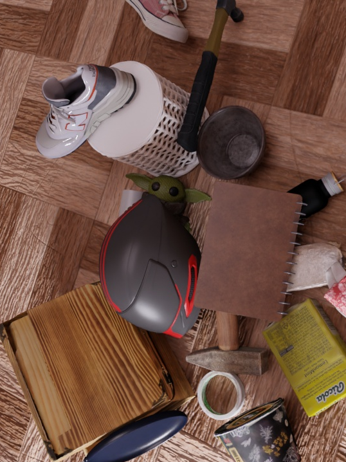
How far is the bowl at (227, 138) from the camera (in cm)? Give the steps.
Endpoints: (231, 105), (231, 179)
Real span ≈ 14.5 cm
Span in the image = 179 − 105 = 74 px
Focal length ≈ 590 px
Depth = focal length × real span ÷ span in the image = 590 × 14.5 ÷ 74 = 115.6 cm
